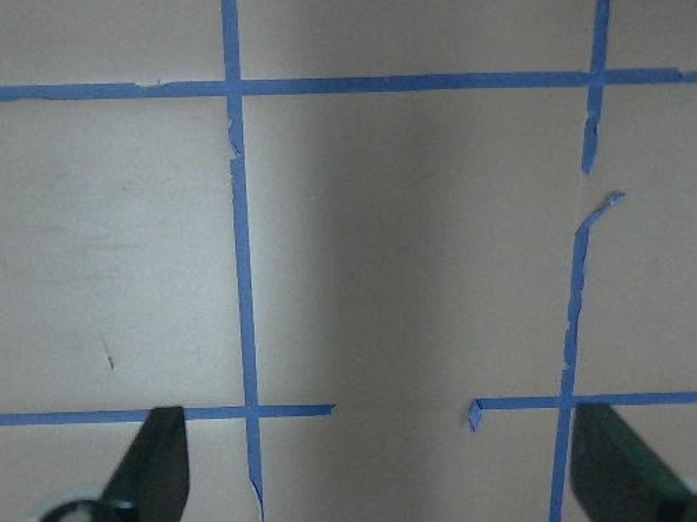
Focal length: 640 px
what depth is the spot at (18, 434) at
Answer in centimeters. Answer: About 48 centimeters from the camera.
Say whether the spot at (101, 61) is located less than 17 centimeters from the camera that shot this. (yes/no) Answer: no
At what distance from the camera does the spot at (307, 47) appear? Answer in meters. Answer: About 0.41 meters.
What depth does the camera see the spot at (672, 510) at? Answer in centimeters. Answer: Roughly 11 centimeters from the viewpoint.
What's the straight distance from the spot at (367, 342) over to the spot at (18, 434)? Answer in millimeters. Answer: ~273 millimeters
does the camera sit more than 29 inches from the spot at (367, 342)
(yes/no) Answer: no
